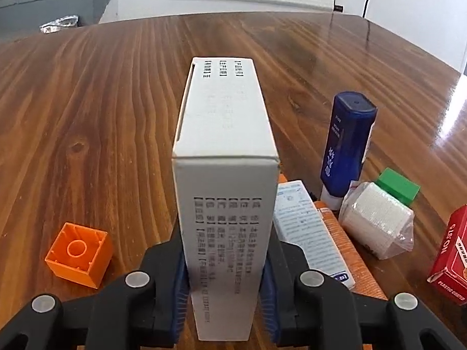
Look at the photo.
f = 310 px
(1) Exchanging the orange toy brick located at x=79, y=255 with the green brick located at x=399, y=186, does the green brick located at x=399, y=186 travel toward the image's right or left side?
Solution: left
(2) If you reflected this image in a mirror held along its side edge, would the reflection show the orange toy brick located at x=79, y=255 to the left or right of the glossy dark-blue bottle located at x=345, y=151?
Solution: right
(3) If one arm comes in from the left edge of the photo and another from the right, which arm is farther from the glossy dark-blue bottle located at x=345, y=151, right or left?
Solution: left
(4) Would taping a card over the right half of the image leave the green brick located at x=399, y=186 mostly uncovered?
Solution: no
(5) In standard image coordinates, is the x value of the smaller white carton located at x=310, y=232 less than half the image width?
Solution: no
